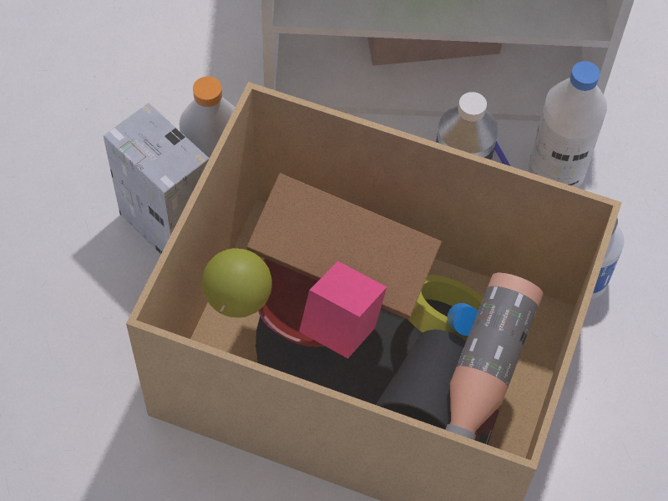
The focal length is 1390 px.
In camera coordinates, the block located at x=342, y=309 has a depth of 1.31 m.
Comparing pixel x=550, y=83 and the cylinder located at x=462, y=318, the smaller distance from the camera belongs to the cylinder located at x=462, y=318.
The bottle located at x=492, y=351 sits 1.36 m from the camera.
